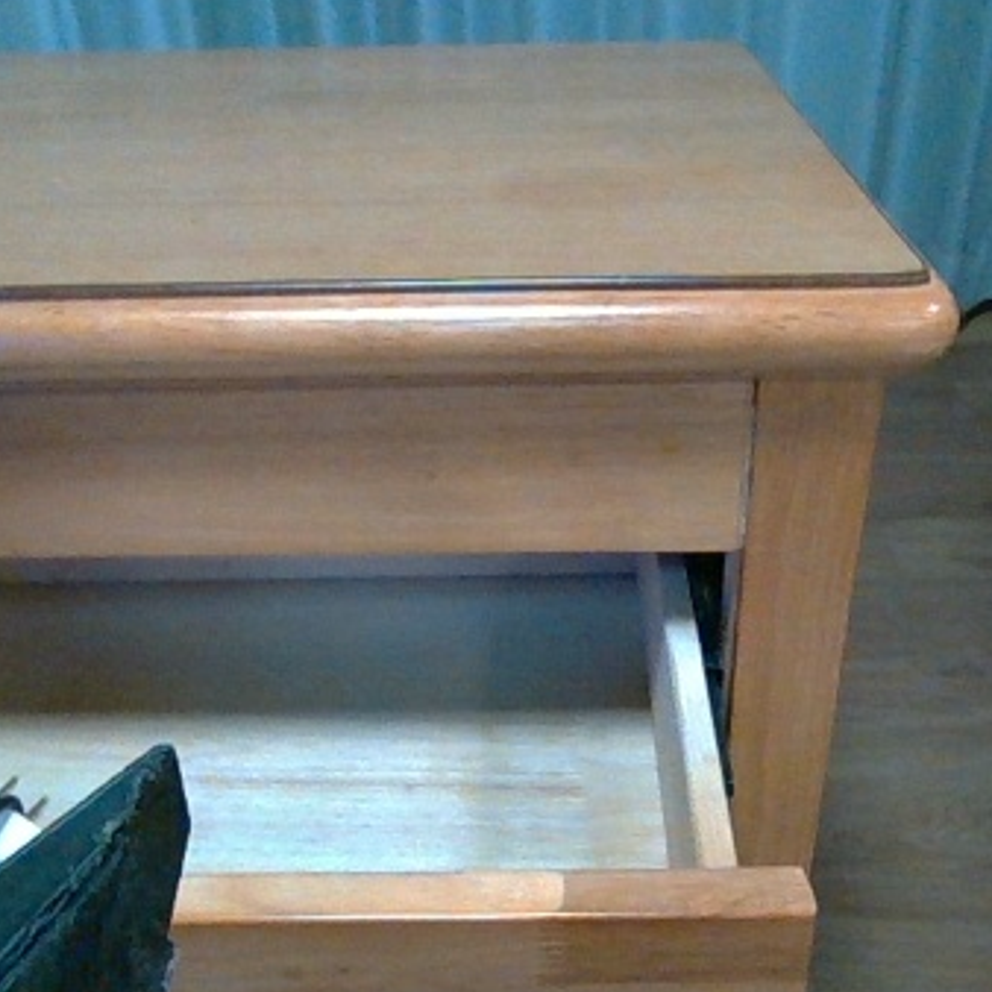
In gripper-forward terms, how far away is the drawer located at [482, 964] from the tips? About 9.8 cm along the axis.
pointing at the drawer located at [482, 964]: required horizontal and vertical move 2.2 cm to the left and 14.6 cm down should do it.
